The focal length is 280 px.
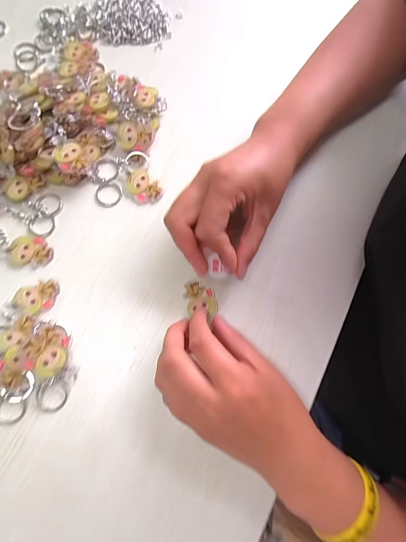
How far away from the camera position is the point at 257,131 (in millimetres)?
256

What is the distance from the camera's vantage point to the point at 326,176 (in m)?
0.286

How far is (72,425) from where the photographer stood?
23.7 centimetres

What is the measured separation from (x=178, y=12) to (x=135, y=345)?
38.1cm

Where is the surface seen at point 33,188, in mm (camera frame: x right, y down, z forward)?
(-166, -81, 279)

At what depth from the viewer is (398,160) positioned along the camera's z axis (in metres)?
0.298

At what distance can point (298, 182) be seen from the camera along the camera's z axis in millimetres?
277

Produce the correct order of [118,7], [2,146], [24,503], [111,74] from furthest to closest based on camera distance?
[118,7]
[111,74]
[2,146]
[24,503]

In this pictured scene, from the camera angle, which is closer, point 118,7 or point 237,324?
point 237,324

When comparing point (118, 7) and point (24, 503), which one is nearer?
point (24, 503)

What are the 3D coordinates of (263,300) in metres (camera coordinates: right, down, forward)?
(0.056, 0.027, 0.261)

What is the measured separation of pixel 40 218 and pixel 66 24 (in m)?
0.240

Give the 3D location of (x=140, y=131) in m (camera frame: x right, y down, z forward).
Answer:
(-0.064, -0.142, 0.288)

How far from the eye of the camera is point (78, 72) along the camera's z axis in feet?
1.003

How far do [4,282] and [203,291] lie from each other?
0.184 metres

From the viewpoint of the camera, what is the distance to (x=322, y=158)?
0.947 feet

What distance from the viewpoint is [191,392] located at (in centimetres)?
19.8

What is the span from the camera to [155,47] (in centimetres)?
32.9

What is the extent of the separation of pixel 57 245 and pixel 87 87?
0.566 ft

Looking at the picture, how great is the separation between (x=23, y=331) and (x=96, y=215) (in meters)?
0.123

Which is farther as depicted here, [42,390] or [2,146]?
[2,146]

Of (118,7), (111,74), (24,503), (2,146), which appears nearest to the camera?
(24,503)

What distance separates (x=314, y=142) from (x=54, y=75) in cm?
27.9
